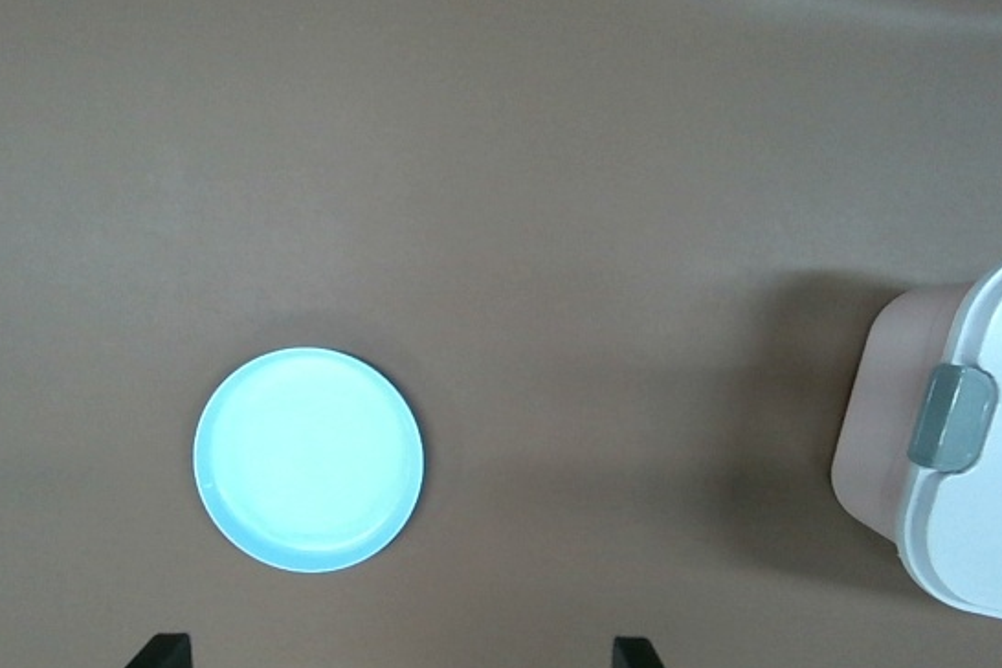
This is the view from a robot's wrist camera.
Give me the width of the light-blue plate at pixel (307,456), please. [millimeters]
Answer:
187 mm
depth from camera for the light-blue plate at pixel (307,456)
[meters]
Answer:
0.590 m
